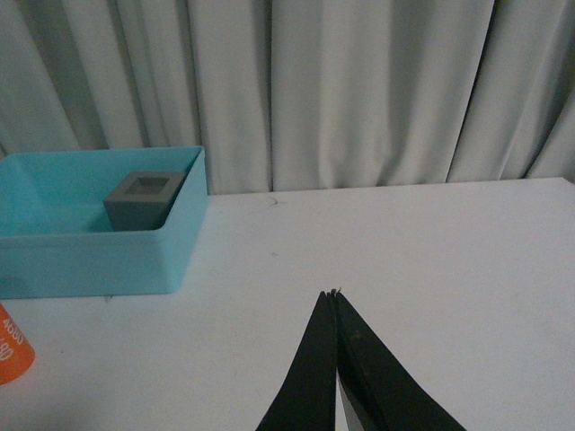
Prompt: From the camera's view, is the orange cylinder positioned to the right of the gripper?
Response: no

Prompt: When the square-recess cube @ column 138, row 206 is moved to the orange cylinder, does it go right or left in the photo?
Response: left

Prompt: If the gripper travels 13 inches the way it's pointing, do its fingertips pass the point level with the orange cylinder?
Response: yes

Prompt: If the robot picked up the square-recess cube @ column 138, row 206, which way would it have to carry it in the image to reach the orange cylinder, down or up?
Response: down

